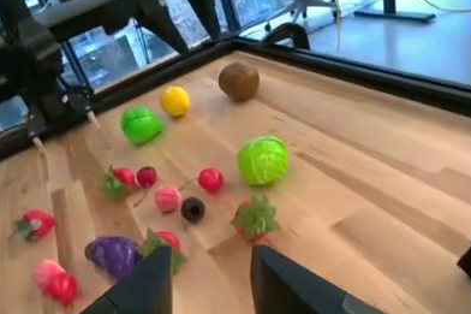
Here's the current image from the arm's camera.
**Question:** if the fingers only open to 0.8 inches, is the green ball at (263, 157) too wide for them? Write 1 for yes and 0 for no.
**Answer:** 1

**Question:** From what you can see on screen, is the green ball up or down from the small dark berry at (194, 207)?
**Answer:** up

**Question:** To place the glossy purple eggplant at the green ball, would a person move it down or up in the picture?
**Answer:** up

